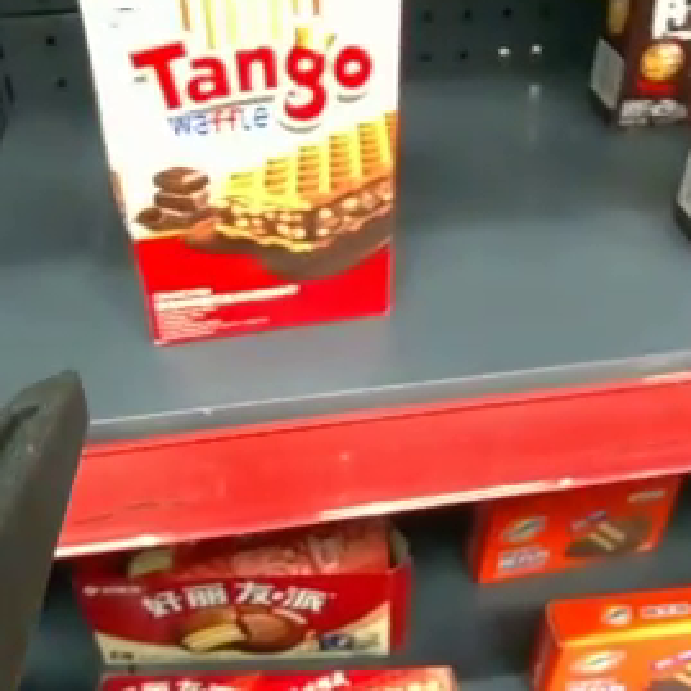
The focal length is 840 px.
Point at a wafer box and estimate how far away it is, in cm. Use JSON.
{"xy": [242, 55], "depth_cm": 25.9}
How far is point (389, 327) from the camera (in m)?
0.34
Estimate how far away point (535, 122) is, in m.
0.47
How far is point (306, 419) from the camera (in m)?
0.30
